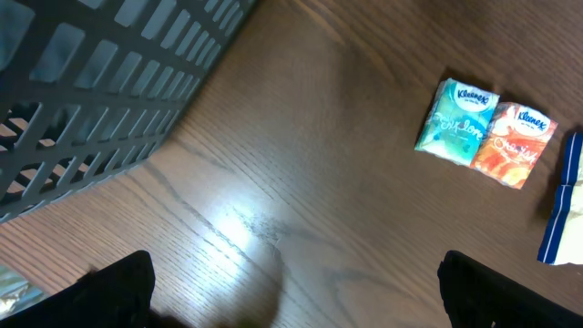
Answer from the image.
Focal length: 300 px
(1) xyz of the teal tissue pack relative to the camera, in centimetres, axes x forward, y left, z up.
Solution: 28.2, -16.4, 5.8
